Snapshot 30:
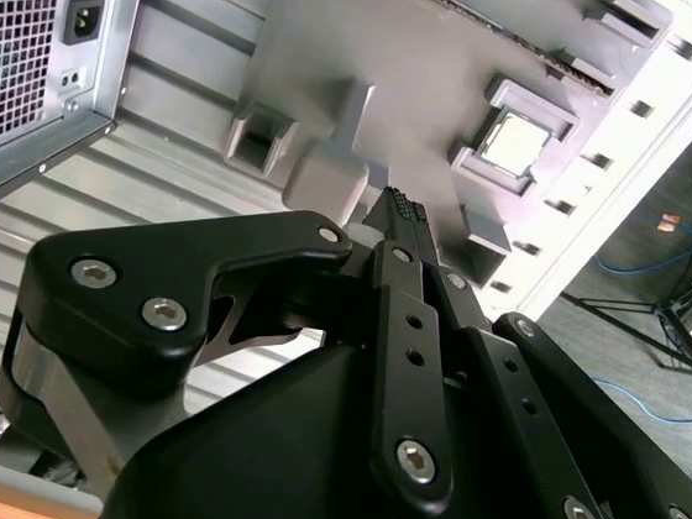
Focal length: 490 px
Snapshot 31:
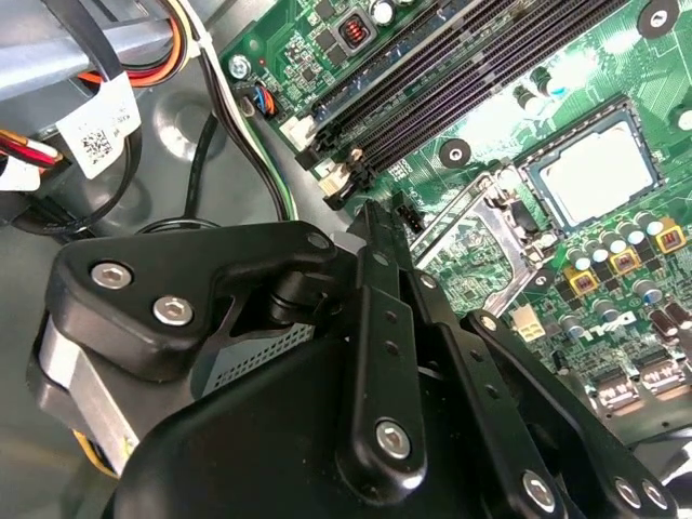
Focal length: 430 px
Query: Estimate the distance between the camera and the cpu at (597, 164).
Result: Depth: 15.9 centimeters.
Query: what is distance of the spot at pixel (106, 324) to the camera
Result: That's 6.7 centimeters.
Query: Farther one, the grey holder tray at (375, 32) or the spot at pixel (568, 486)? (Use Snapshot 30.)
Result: I'd go with the grey holder tray at (375, 32).
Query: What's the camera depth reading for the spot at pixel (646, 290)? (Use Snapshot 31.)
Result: Approximately 19.0 centimeters.
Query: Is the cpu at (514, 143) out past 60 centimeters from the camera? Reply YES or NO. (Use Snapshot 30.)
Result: NO
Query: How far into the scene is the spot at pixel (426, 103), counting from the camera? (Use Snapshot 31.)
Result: It's 15.2 centimeters away.
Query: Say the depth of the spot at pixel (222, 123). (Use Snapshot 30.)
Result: 33.9 centimeters from the camera.
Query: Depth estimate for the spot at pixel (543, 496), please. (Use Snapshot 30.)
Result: About 6.6 centimeters from the camera.
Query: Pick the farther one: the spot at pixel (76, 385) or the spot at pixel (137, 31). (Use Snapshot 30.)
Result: The spot at pixel (137, 31) is further away.
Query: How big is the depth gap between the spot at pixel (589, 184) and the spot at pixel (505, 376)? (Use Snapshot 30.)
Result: About 24.8 centimeters.
